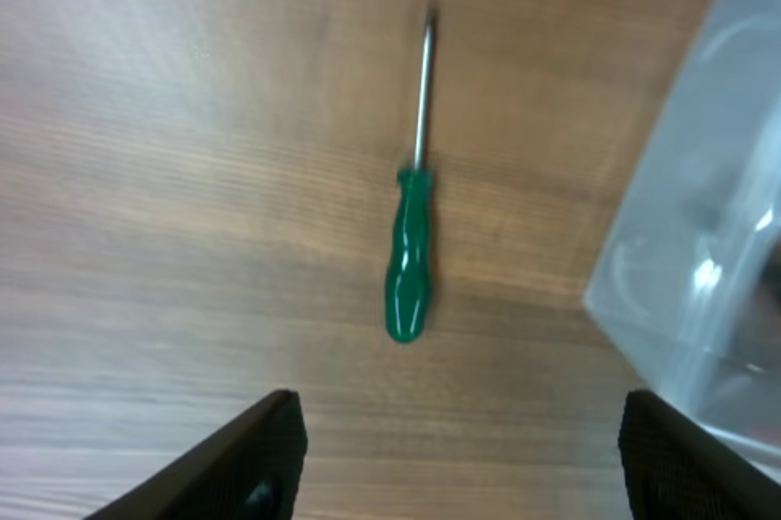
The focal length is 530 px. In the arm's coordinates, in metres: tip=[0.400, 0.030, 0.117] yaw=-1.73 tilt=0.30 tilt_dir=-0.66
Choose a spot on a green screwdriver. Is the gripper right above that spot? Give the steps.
Green screwdriver: at (407, 290)
Going straight down, the gripper lands at: (422, 256)
Error right in the picture ≈ -0.007 m
Error up in the picture ≈ -0.014 m
Picture right, in the arm's axes = (cos(yaw), sin(yaw)) = (cos(-1.73), sin(-1.73)) = (-0.159, -0.987)
Picture up, in the arm's axes = (-sin(yaw), cos(yaw)) = (0.987, -0.159)
Move = error right · picture right + error up · picture up = -0.007 · (-0.159, -0.987) + (-0.014) · (0.987, -0.159) = (-0.013, 0.009) m
Target = tip + move = (0.400, 0.030) + (-0.013, 0.009) = (0.387, 0.039) m
Distance to move = √((-0.013)² + 0.009²) = 0.016 m
Lined up (within 0.02 m)? 0.016 < 0.02, so yes
